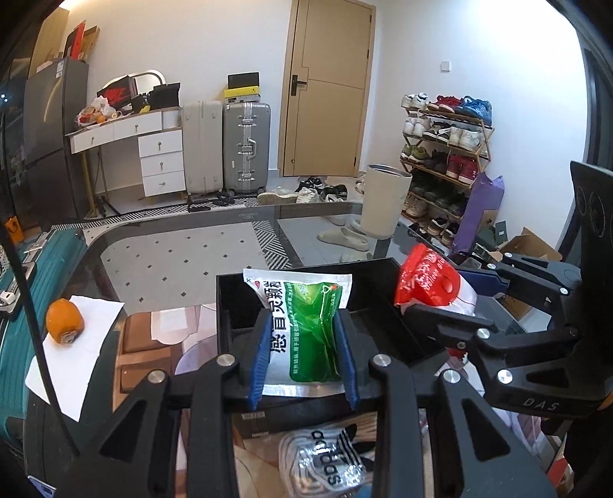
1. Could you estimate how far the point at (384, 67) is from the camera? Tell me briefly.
I'd estimate 1.8 meters.
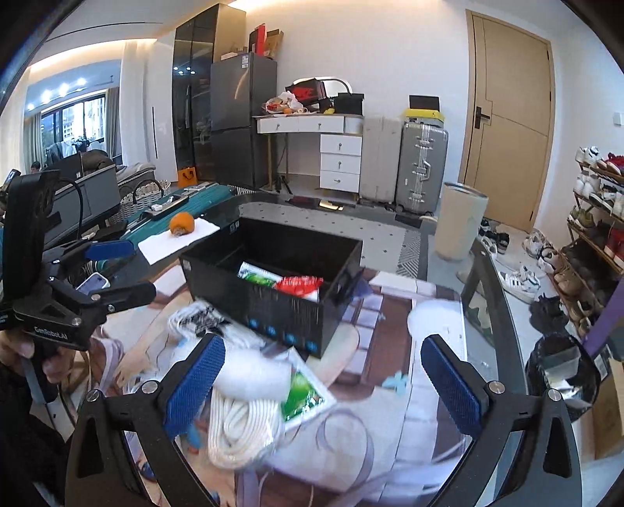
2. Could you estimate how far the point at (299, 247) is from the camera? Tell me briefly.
I'd estimate 0.3 meters.
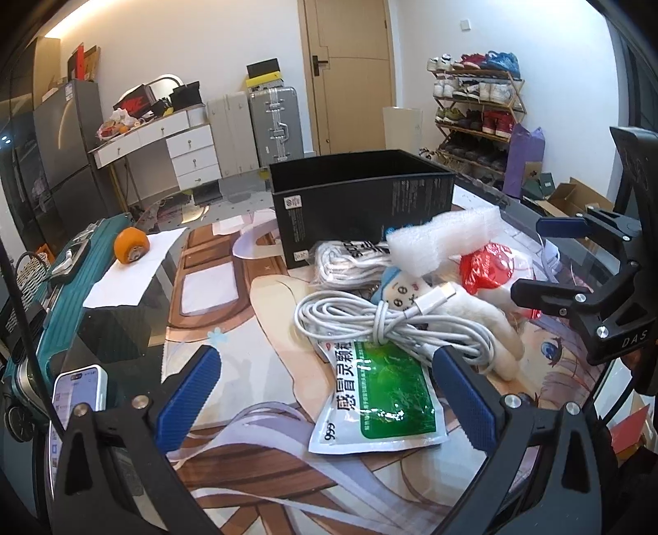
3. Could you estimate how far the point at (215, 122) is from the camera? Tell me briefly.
I'd estimate 1.4 meters.
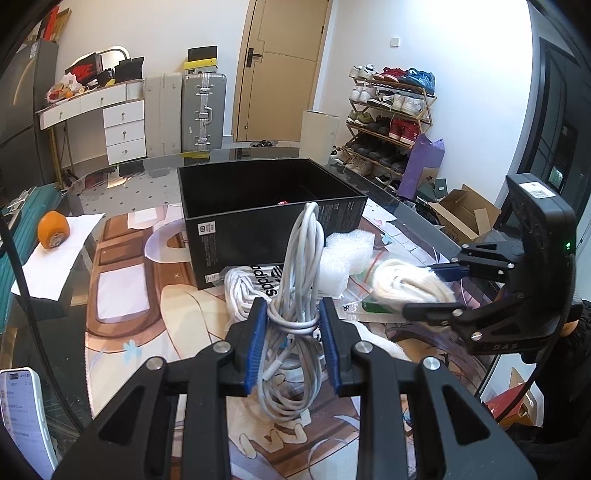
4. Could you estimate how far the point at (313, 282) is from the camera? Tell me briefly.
I'd estimate 0.1 meters.
